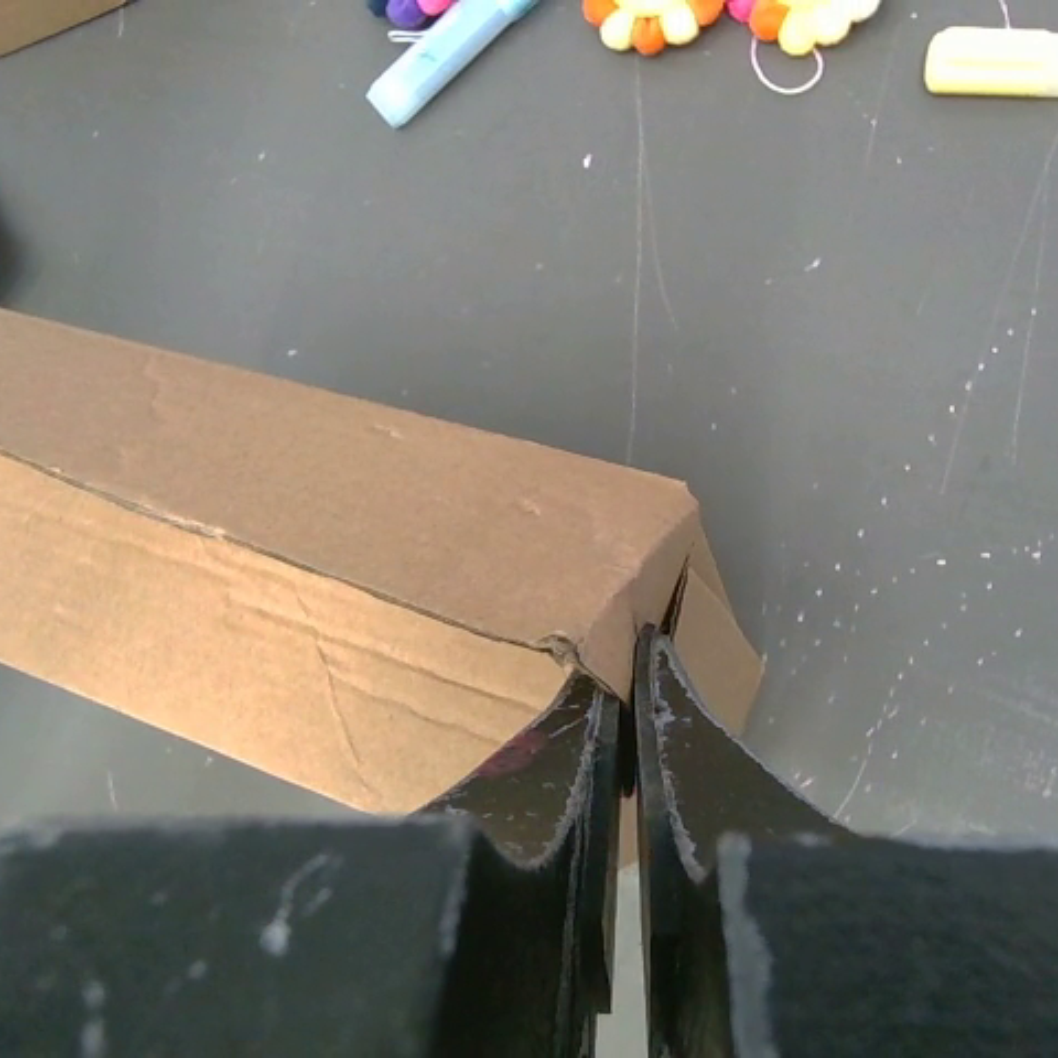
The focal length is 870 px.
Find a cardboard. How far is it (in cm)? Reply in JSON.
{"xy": [325, 585], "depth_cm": 16.1}
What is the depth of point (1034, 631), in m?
0.309
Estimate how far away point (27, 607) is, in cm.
18.3
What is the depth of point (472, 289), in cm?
38.1
